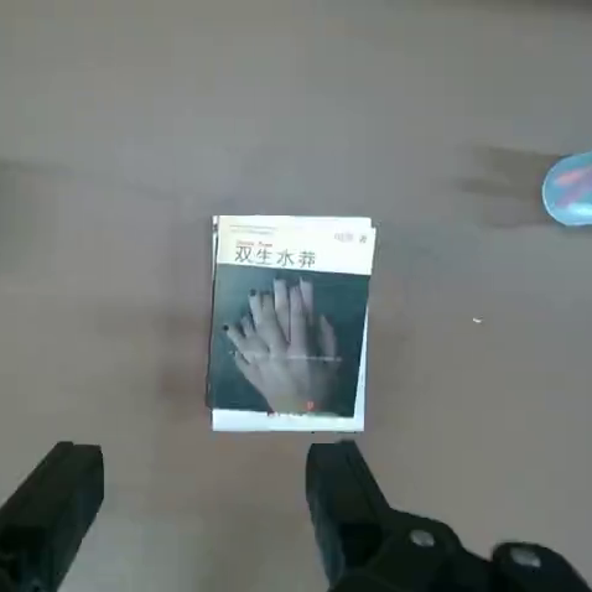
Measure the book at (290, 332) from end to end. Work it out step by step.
Physical size ~ 23.5 cm
Endpoints: (287, 430), (294, 217)
Apparent size = sqrt((294 - 287)**2 + (430 - 217)**2) = 213 px
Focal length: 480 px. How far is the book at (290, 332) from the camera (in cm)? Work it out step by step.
Depth = focal length * physical size / apparent size = 480 * 23.5 / 213 = 53.0 cm
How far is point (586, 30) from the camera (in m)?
0.538
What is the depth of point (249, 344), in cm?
52.5
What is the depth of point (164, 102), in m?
0.538
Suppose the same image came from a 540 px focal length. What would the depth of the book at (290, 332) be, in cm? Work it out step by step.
Depth = focal length * physical size / apparent size = 540 * 23.5 / 213 = 59.6 cm
